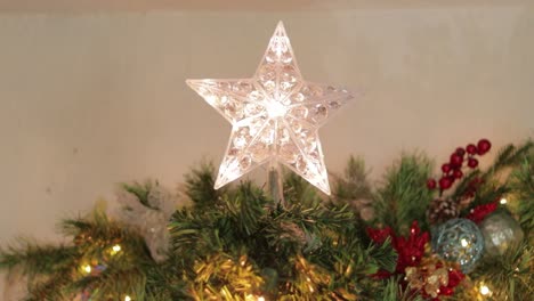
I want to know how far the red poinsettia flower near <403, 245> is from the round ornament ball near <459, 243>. Approx. 7 centimeters.
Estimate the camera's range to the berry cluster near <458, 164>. Approx. 96 centimeters.
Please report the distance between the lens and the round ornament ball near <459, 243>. Approx. 88 centimeters.
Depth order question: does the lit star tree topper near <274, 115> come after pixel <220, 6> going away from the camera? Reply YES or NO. NO.
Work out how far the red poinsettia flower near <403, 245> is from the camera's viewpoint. Approx. 86 centimeters.
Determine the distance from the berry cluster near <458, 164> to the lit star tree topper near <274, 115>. Approx. 29 centimeters.
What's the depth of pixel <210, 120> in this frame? Approx. 104 centimeters.
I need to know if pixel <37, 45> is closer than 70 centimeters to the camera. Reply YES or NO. NO.
